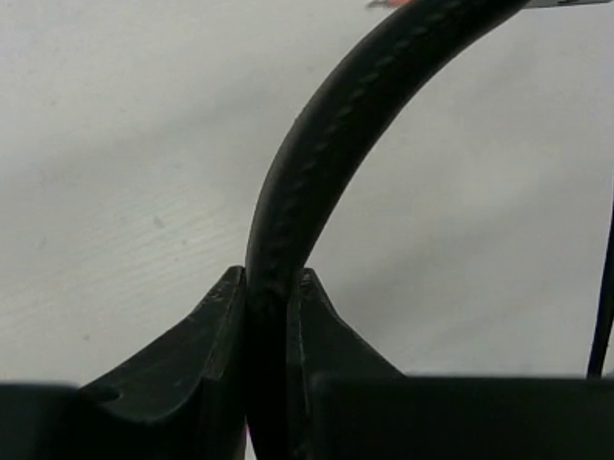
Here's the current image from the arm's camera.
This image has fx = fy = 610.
**Question:** At what distance from the camera does the spot at pixel (33, 158) appear?
**Answer:** Depth: 35.5 centimeters.

**Question:** camera to the spot at pixel (104, 257) distance pls
**Answer:** Around 35.4 centimeters.

**Question:** From the camera, how far is the curved headband seen at (371, 90)?
**Answer:** The depth is 11.0 centimeters.

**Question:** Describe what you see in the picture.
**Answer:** A curved black band is between the dark fingers of a gripper, above a pale, lightly marked surface.

**Question:** 50 centimeters — is the spot at pixel (135, 347) closer than that to the camera?
**Answer:** Yes

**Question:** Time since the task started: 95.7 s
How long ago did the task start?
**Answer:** 95.7 s ago

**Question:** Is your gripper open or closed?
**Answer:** It is closed on the black band.

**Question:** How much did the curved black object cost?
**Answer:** Can't tell from the photo.

